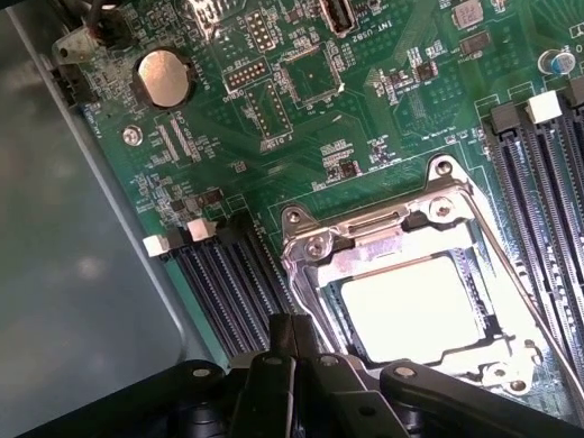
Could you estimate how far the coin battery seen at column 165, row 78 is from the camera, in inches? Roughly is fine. About 6 inches.
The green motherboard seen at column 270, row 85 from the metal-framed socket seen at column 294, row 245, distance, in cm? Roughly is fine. About 6 centimeters.
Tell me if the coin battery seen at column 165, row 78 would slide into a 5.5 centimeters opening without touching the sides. Yep.
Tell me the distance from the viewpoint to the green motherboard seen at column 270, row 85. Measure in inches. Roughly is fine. About 6 inches.
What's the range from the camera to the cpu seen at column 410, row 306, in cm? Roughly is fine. About 16 centimeters.
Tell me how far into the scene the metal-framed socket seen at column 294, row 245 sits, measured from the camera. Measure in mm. About 170 millimeters.
